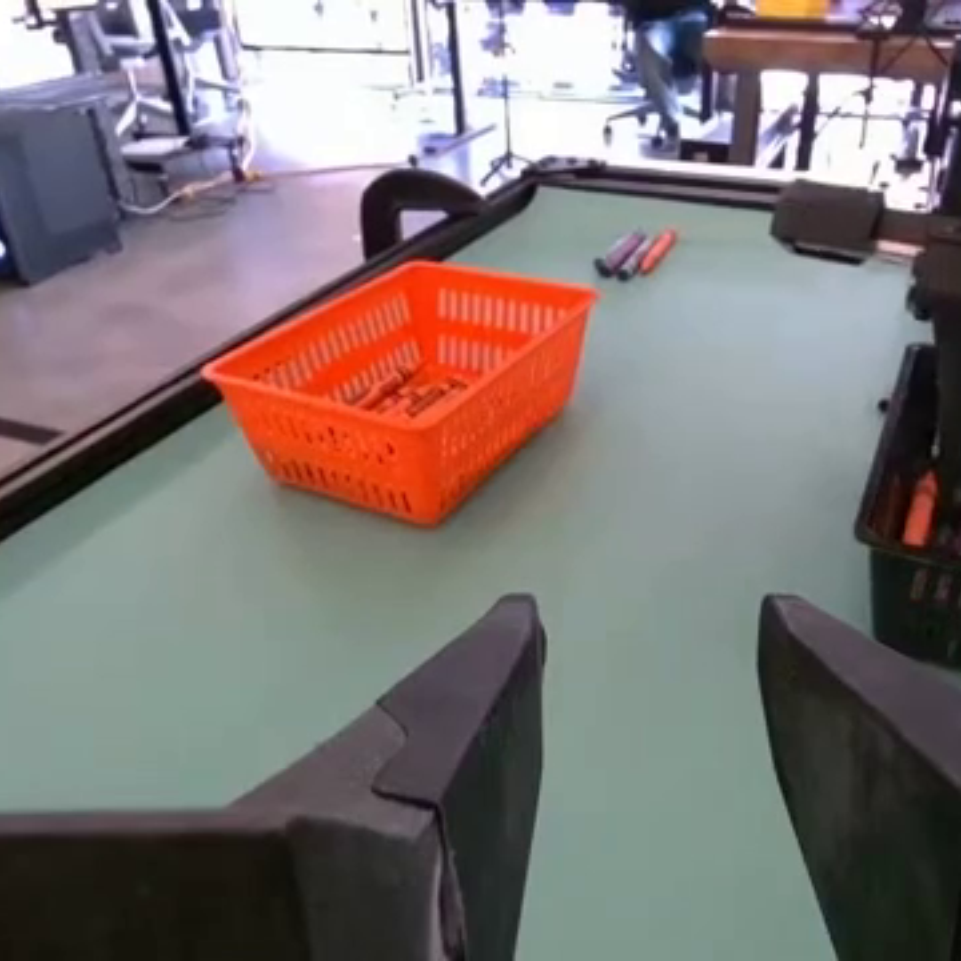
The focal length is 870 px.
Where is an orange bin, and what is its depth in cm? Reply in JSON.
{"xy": [465, 324], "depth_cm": 46.7}
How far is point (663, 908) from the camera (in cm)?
22.9
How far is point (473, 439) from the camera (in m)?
0.37
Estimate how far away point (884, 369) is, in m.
0.51
